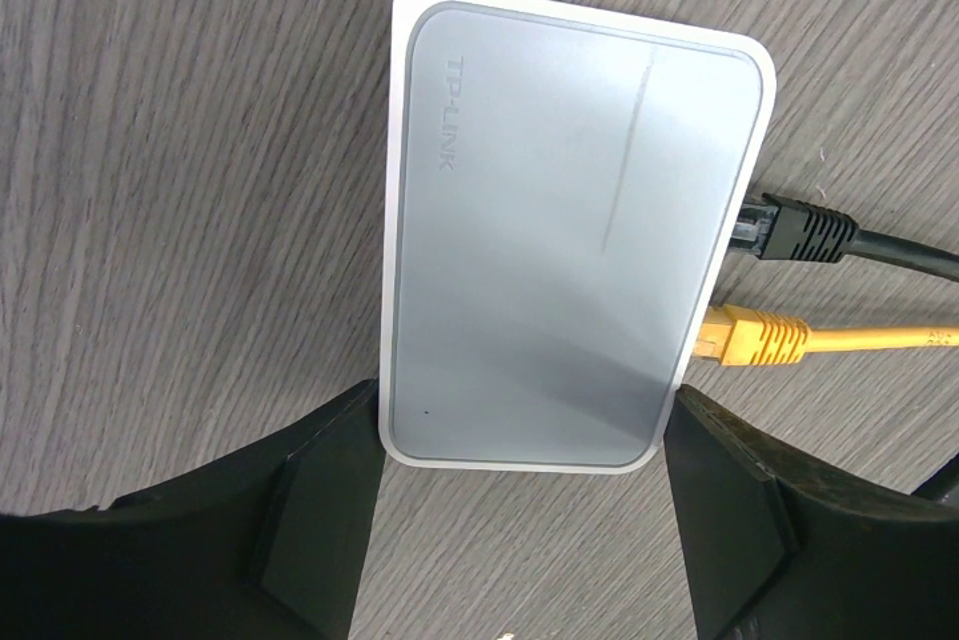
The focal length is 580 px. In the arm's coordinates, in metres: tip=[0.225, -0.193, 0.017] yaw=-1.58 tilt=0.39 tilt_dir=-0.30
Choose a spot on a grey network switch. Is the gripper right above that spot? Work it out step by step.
Grey network switch: at (554, 240)
Spot straight below the gripper: (520, 391)
Offset right in the picture ≈ 0.006 m
Offset up in the picture ≈ 0.047 m
Picture right, in the arm's axes = (cos(yaw), sin(yaw)) = (cos(-1.58), sin(-1.58)) = (-0.009, -1.000)
Picture up, in the arm's axes = (-sin(yaw), cos(yaw)) = (1.000, -0.009)
Move = offset right × picture right + offset up × picture up = 0.006 × (-0.009, -1.000) + 0.047 × (1.000, -0.009) = (0.047, -0.006) m
Goal = tip + move = (0.225, -0.193) + (0.047, -0.006) = (0.272, -0.199) m
Distance to move = √(0.047² + (-0.006)²) = 0.047 m
Lined up (within 0.02 m)? 0.047 ≥ 0.02, so no
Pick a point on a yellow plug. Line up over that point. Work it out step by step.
Yellow plug: at (753, 336)
Spot straight below the gripper: (520, 391)
Offset right in the picture ≈ 0.056 m
Offset up in the picture ≈ 0.018 m
Picture right, in the arm's axes = (cos(yaw), sin(yaw)) = (cos(-1.58), sin(-1.58)) = (-0.009, -1.000)
Picture up, in the arm's axes = (-sin(yaw), cos(yaw)) = (1.000, -0.009)
Move = offset right × picture right + offset up × picture up = 0.056 × (-0.009, -1.000) + 0.018 × (1.000, -0.009) = (0.017, -0.056) m
Goal = tip + move = (0.225, -0.193) + (0.017, -0.056) = (0.242, -0.249) m
Distance to move = √(0.017² + (-0.056)²) = 0.059 m
Already lined up (within 0.02 m)? 0.059 ≥ 0.02, so no
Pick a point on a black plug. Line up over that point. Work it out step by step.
Black plug: at (794, 234)
Spot straight below the gripper: (520, 391)
Offset right in the picture ≈ 0.062 m
Offset up in the picture ≈ 0.043 m
Picture right, in the arm's axes = (cos(yaw), sin(yaw)) = (cos(-1.58), sin(-1.58)) = (-0.009, -1.000)
Picture up, in the arm's axes = (-sin(yaw), cos(yaw)) = (1.000, -0.009)
Move = offset right × picture right + offset up × picture up = 0.062 × (-0.009, -1.000) + 0.043 × (1.000, -0.009) = (0.042, -0.062) m
Goal = tip + move = (0.225, -0.193) + (0.042, -0.062) = (0.267, -0.255) m
Distance to move = √(0.042² + (-0.062)²) = 0.075 m
Already lined up (within 0.02 m)? 0.075 ≥ 0.02, so no
